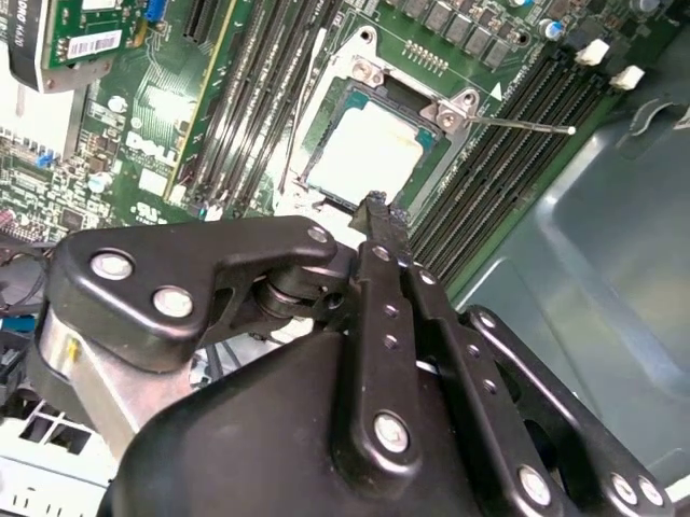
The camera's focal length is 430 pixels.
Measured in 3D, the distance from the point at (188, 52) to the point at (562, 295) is 0.200m.
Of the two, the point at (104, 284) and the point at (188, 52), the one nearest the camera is the point at (104, 284).
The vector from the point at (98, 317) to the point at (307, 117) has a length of 0.162m.
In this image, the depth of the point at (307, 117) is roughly 0.206m.
